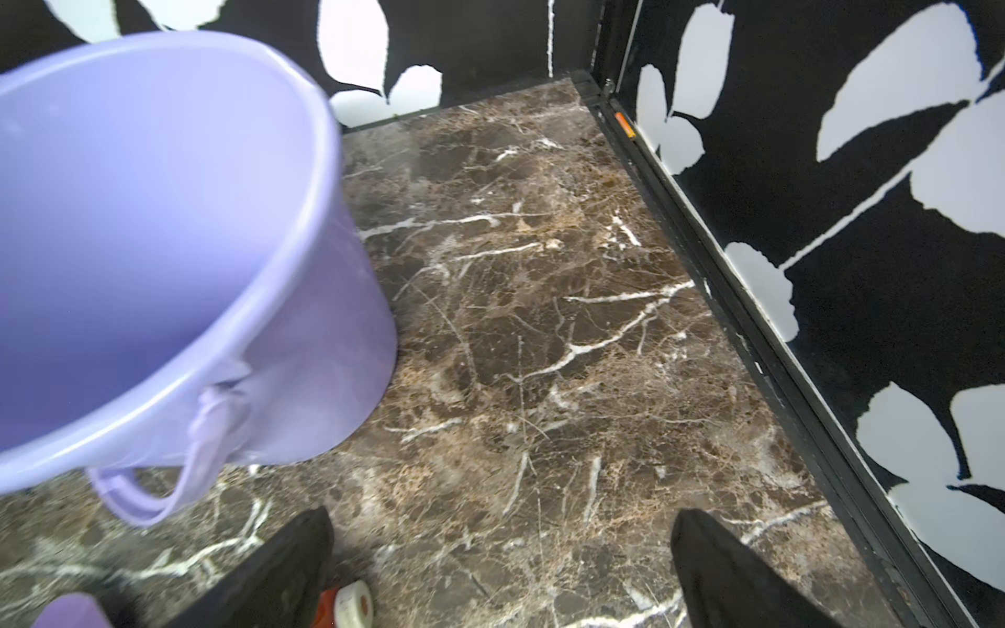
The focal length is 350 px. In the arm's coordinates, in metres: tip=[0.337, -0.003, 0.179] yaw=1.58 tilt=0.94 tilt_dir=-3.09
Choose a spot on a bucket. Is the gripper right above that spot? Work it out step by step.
Bucket: pixel (200, 343)
Where the gripper would land: (515, 519)
Gap right in the image ≈ -0.094 m
Gap up in the image ≈ 0.046 m
Image right, in the arm's axes = (cos(yaw), sin(yaw)) = (cos(1.58), sin(1.58)) = (-0.009, 1.000)
Image up, in the arm's axes = (-sin(yaw), cos(yaw)) = (-1.000, -0.009)
Move = gap right × image right + gap up × image up = -0.094 × (-0.009, 1.000) + 0.046 × (-1.000, -0.009) = (-0.045, -0.094) m
Goal = tip + move = (0.337, -0.003) + (-0.045, -0.094) = (0.292, -0.097) m
Length of the move = √((-0.045)² + (-0.094)²) = 0.104 m
Lined up (within 0.02 m)? 0.104 ≥ 0.02, so no
